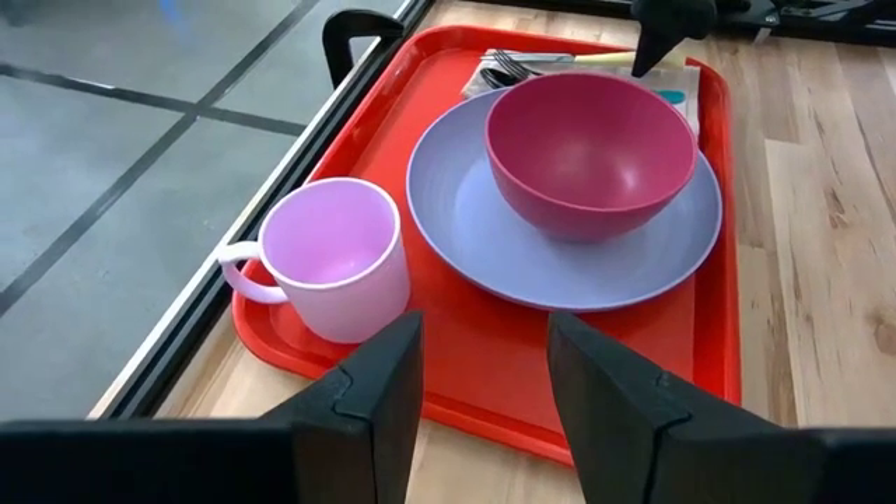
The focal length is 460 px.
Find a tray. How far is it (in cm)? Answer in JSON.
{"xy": [490, 398], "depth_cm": 30.1}
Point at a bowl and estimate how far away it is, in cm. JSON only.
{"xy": [590, 140], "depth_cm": 38.4}
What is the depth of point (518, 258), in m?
0.360
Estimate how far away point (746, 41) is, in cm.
54.4
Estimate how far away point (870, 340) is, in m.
0.315
